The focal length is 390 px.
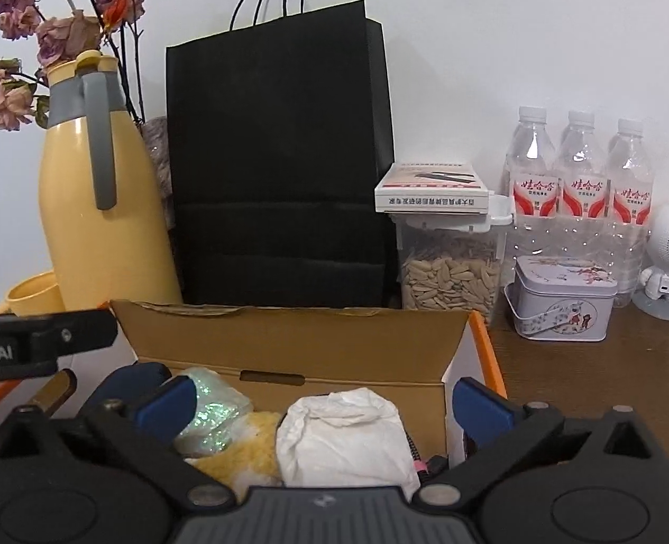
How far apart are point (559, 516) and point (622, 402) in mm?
301

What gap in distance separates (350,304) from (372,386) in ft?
0.409

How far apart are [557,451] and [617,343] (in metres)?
0.355

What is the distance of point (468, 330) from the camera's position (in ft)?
0.889

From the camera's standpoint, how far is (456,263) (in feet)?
1.187

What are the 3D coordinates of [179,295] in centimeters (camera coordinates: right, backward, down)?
(-17.7, -42.6, 2.5)

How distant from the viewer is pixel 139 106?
0.493 metres

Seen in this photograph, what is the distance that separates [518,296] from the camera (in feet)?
1.209

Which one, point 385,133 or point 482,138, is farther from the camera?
point 482,138

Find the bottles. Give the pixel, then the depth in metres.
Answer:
(579, 190), 0.368 metres

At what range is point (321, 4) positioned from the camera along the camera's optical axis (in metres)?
0.415

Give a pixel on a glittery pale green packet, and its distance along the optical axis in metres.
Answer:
(209,408), 0.218 metres

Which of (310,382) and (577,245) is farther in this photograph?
(577,245)

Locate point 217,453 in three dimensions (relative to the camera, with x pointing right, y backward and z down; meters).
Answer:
(-0.059, -0.179, 0.092)

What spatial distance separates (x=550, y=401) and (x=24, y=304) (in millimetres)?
541

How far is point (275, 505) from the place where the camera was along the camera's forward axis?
51 mm

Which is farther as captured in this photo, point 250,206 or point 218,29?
point 218,29

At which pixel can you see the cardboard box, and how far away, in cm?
(294,339), 30.8 cm

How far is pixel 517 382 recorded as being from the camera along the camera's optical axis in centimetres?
29.9

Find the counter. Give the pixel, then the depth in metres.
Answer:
[616, 381], 0.275 metres

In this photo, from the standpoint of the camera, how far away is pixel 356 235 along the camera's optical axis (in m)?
0.394
